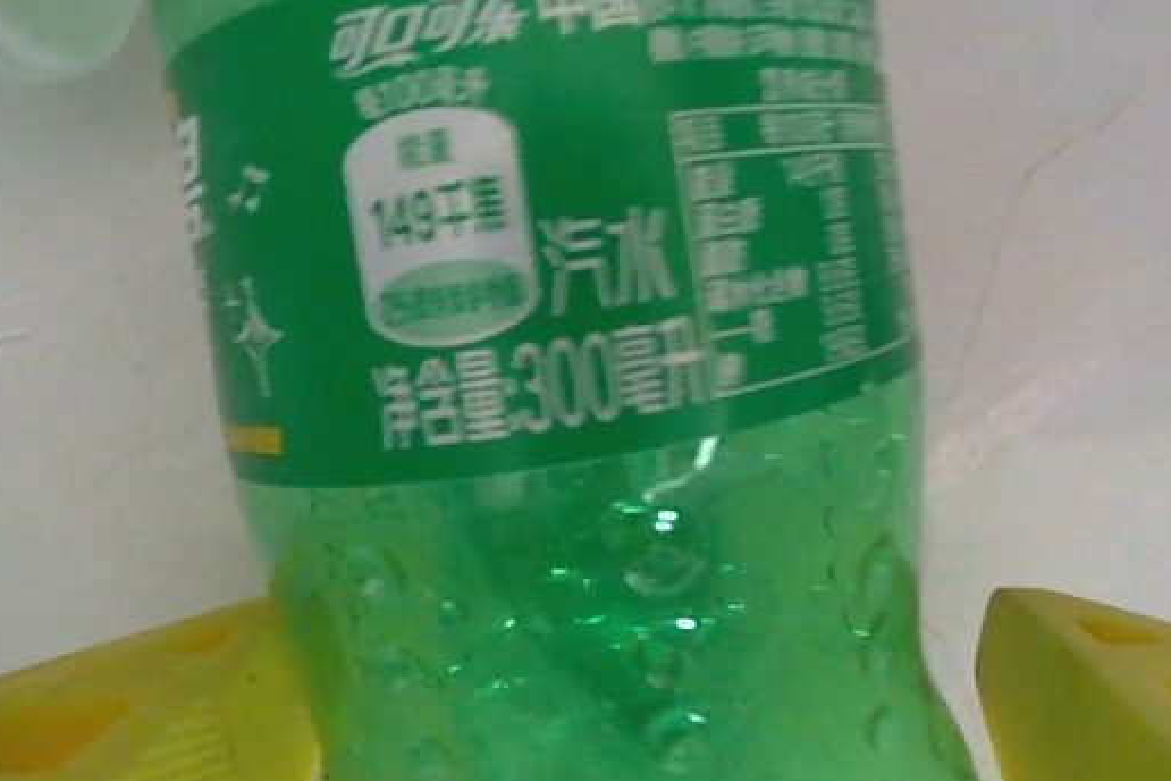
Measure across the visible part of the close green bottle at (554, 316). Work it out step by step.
True size ≈ 5.5 cm
Edges: (214, 361), (910, 269)
Size in the image = √((910 − 214)² + (361 − 269)²) = 702 px
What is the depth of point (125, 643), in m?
0.079
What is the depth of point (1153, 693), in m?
0.068
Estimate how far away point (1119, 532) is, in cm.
12.4
